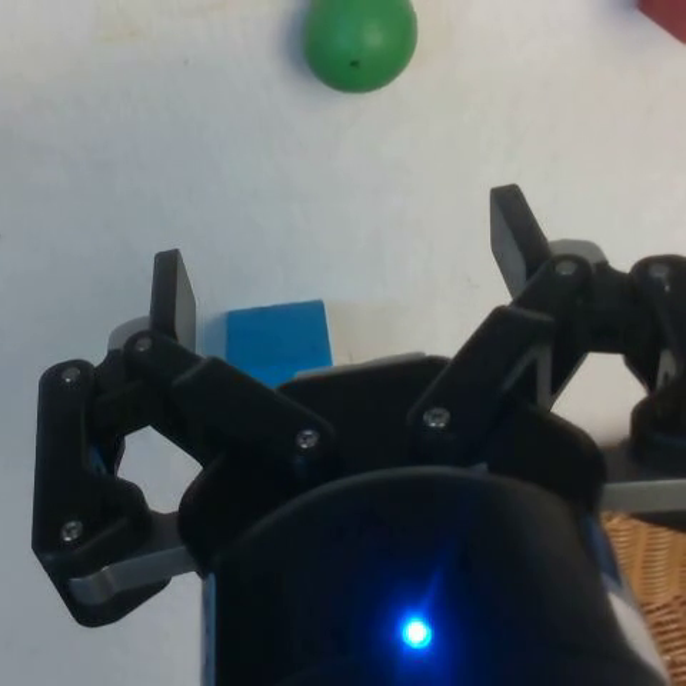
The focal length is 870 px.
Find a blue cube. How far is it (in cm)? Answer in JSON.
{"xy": [272, 339], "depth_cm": 41.7}
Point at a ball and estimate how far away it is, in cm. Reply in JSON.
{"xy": [360, 40], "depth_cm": 32.1}
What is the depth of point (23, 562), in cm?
55.9
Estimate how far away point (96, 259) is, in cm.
42.3
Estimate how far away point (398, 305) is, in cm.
43.8
